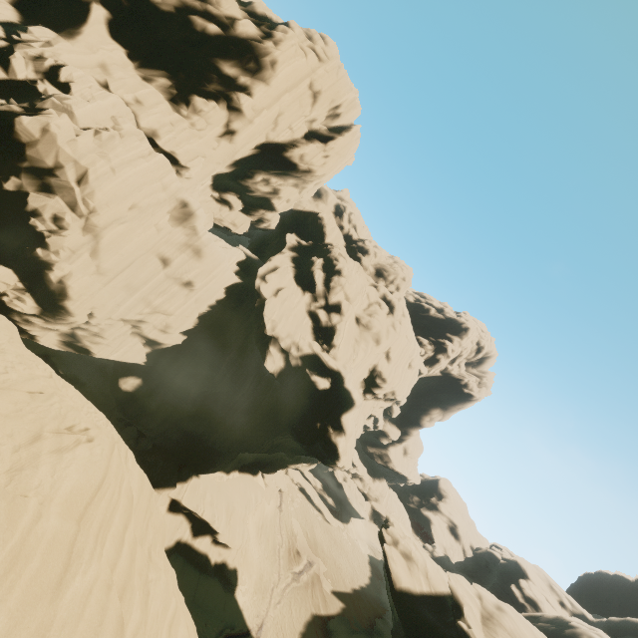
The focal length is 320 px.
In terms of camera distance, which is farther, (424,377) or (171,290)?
(424,377)

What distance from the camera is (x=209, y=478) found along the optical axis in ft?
119

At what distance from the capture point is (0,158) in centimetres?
1873

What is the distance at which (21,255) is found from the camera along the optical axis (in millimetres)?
20375

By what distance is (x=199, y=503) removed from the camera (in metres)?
32.1

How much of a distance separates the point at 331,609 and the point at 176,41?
61232 mm

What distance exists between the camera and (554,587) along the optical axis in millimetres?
48250

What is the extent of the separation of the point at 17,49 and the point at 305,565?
57619mm

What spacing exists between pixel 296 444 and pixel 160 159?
28.4 metres

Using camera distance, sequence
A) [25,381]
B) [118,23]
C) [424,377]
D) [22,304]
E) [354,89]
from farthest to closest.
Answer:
[424,377] → [354,89] → [118,23] → [22,304] → [25,381]

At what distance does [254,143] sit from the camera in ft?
101

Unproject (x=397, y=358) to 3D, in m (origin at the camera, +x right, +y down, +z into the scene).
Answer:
(10.23, 5.15, 41.69)

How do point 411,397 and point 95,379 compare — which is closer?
point 95,379

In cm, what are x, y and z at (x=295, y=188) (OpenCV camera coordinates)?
(-294, -1634, 4006)

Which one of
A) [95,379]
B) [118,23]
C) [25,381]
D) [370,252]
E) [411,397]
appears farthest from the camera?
[411,397]

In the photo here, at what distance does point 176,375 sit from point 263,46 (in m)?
28.3

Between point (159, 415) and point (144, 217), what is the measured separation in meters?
16.1

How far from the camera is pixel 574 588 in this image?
63.4m

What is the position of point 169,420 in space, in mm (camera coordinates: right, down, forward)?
(-13110, 8901, 28062)

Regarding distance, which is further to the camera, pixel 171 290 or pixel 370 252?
pixel 370 252

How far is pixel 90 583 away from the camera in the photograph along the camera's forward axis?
715cm

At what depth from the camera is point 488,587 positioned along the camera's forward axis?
52906mm

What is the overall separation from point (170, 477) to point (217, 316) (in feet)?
52.5
